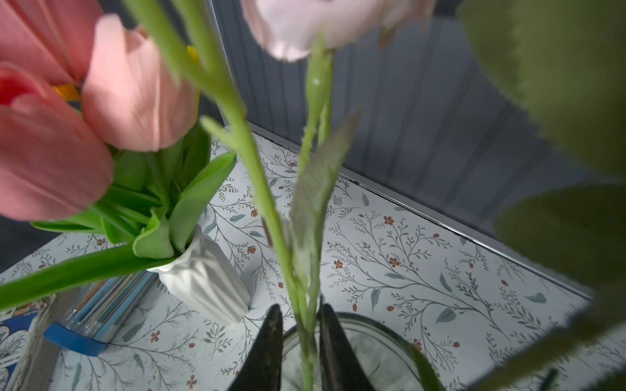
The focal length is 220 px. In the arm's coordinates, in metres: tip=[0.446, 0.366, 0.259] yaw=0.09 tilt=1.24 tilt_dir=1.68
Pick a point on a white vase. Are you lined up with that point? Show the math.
White vase: at (201, 279)
Going straight down, the gripper lands at: (304, 316)
Error right in the image ≈ -0.102 m
Error up in the image ≈ 0.058 m
Image right, in the arm's axes = (cos(yaw), sin(yaw)) = (cos(0.09), sin(0.09)) = (0.996, 0.090)
Image up, in the arm's axes = (-sin(yaw), cos(yaw)) = (-0.090, 0.996)
Move = error right * image right + error up * image up = -0.102 * (0.996, 0.090) + 0.058 * (-0.090, 0.996) = (-0.107, 0.049) m
Target = tip + move = (0.446, 0.366) + (-0.107, 0.049) = (0.339, 0.415) m
Distance to move = sqrt((-0.107)^2 + 0.049^2) = 0.118 m
Lined up (within 0.02 m)? 0.118 >= 0.02, so no
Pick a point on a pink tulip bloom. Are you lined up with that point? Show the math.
Pink tulip bloom: at (138, 108)
Going straight down, the gripper lands at: (304, 316)
Error right in the image ≈ -0.057 m
Error up in the image ≈ 0.043 m
Image right, in the arm's axes = (cos(yaw), sin(yaw)) = (cos(0.09), sin(0.09)) = (0.996, 0.090)
Image up, in the arm's axes = (-sin(yaw), cos(yaw)) = (-0.090, 0.996)
Move = error right * image right + error up * image up = -0.057 * (0.996, 0.090) + 0.043 * (-0.090, 0.996) = (-0.061, 0.038) m
Target = tip + move = (0.446, 0.366) + (-0.061, 0.038) = (0.385, 0.404) m
Distance to move = sqrt((-0.061)^2 + 0.038^2) = 0.072 m
Lined up (within 0.02 m)? 0.072 >= 0.02, so no
